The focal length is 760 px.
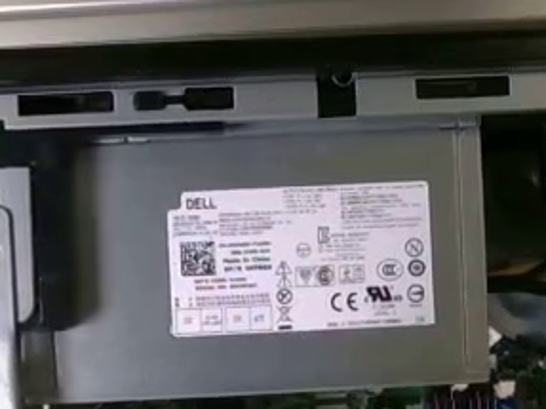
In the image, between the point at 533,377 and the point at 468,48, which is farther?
the point at 533,377

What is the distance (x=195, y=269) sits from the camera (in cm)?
22.0

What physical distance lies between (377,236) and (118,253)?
0.08 meters

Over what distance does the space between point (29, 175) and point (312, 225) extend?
0.08m

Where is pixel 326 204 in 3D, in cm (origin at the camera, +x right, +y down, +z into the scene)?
(1.5, 0.0, 22.7)

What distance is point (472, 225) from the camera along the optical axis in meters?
0.23

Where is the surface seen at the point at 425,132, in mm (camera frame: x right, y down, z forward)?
(44, -21, 232)

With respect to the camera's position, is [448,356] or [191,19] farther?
[191,19]

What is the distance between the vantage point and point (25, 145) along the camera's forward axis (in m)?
0.21

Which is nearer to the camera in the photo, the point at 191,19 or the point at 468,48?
the point at 468,48

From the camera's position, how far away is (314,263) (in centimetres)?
22.5

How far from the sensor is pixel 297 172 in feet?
0.74

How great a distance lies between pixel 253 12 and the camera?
385 millimetres

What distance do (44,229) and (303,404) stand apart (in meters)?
0.20

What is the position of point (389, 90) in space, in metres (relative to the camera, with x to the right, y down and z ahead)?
(0.032, -0.032, 0.222)

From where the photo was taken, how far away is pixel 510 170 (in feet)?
1.29

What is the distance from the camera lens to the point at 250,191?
0.22 m

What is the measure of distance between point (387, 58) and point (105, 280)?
0.335 ft

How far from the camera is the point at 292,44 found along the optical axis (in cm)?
21.7

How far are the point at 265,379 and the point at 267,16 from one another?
21.9 centimetres

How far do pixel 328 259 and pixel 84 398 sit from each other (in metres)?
0.08
